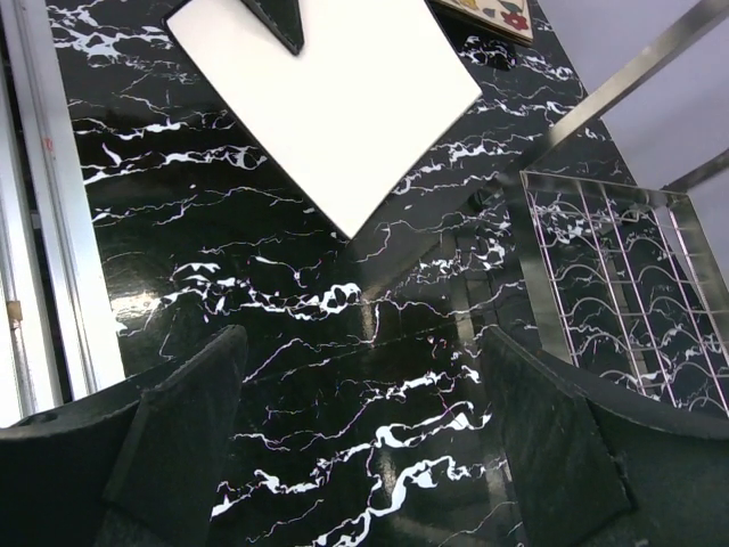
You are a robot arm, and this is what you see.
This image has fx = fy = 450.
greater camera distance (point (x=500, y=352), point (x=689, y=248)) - Point (x=689, y=248).
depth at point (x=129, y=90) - 40.1 centimetres.
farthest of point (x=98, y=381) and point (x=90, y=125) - Point (x=90, y=125).
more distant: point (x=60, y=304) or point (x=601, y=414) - Point (x=60, y=304).
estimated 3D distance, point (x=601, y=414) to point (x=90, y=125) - 43.6 centimetres.
